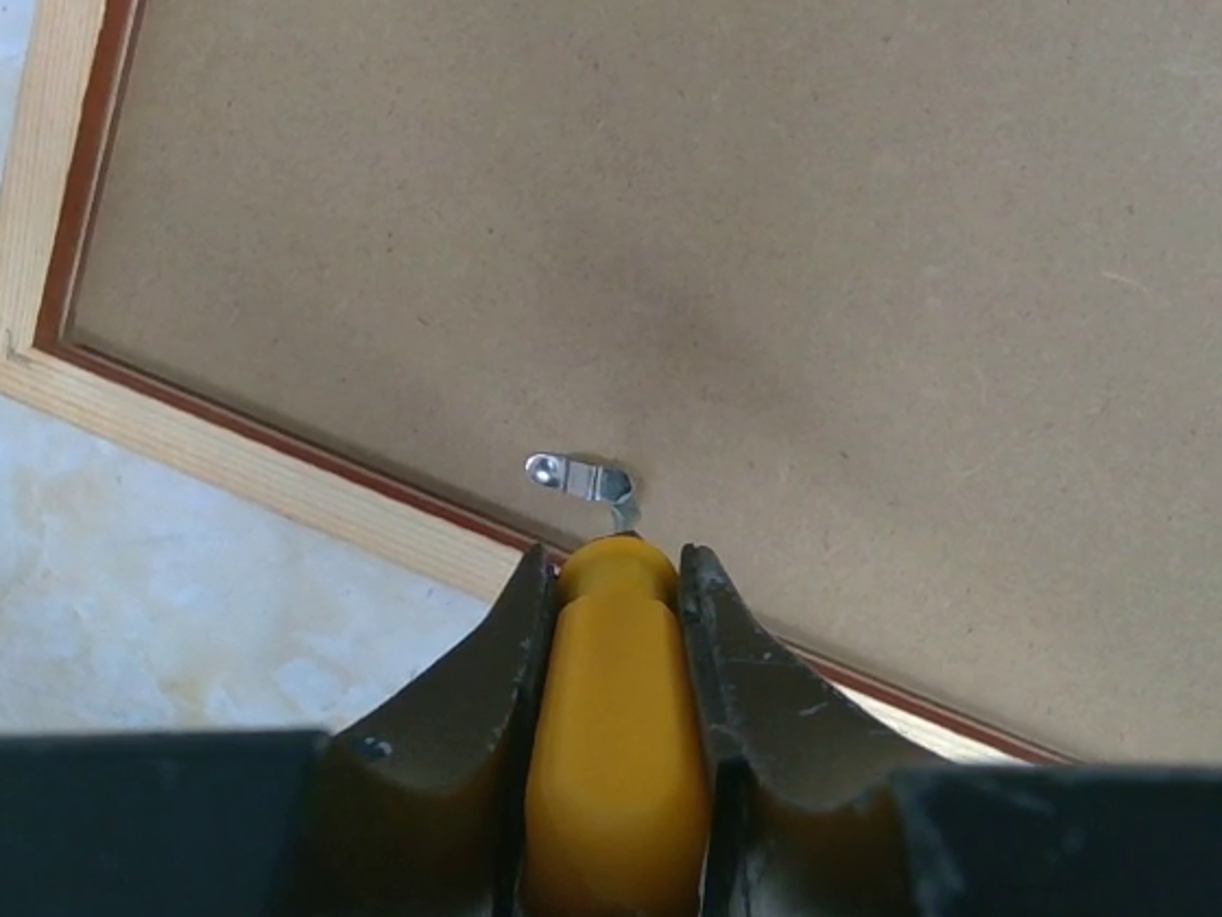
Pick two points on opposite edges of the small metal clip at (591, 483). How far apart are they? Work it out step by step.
Physical size ~ 2.5 cm
Edge pixels: (539, 452), (638, 512)
Apparent size = sqrt((638 - 539)**2 + (512 - 452)**2) = 116 px
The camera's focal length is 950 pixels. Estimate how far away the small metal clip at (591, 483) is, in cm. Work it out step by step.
Distance = focal length * physical size / apparent size = 950 * 2.5 / 116 = 20.5 cm
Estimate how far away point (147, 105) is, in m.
0.201
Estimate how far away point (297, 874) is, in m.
0.037
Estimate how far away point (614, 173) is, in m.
0.191
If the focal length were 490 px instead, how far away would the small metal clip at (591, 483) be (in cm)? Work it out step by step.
Distance = focal length * physical size / apparent size = 490 * 2.5 / 116 = 10.6 cm
